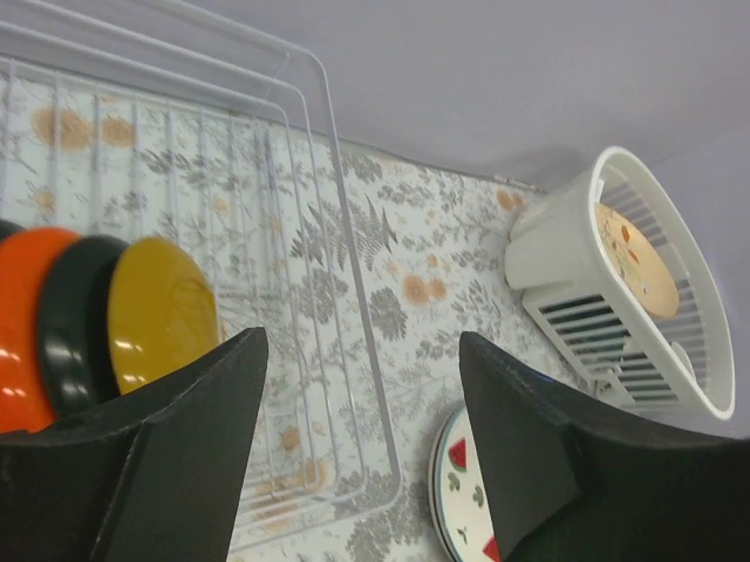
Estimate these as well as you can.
Measured across, the white slotted basket at (673, 363) comes to 384 millimeters.
The white slotted basket at (673, 363) and the dish at (162, 327) are 605 millimeters apart.
Out of the tan plate at (636, 260) and the dish at (162, 327), the one further from the camera is the tan plate.
Measured from the camera, the white slotted basket at (673, 363) is 582 millimeters away.
